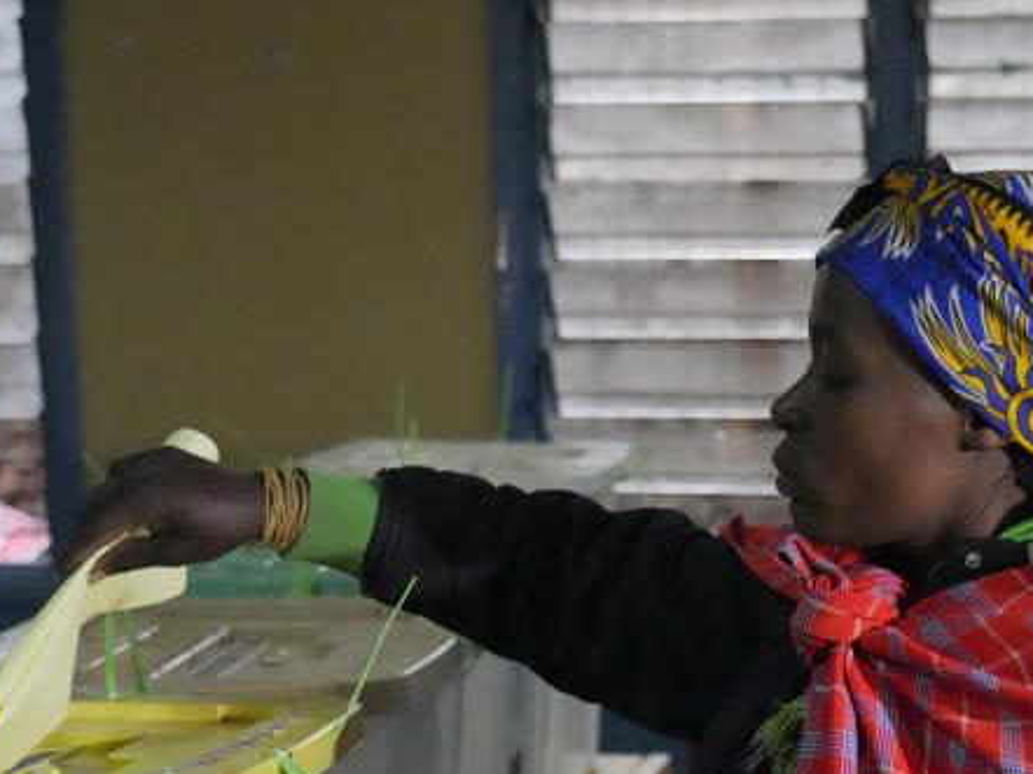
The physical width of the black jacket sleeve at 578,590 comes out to 0.14 metres.
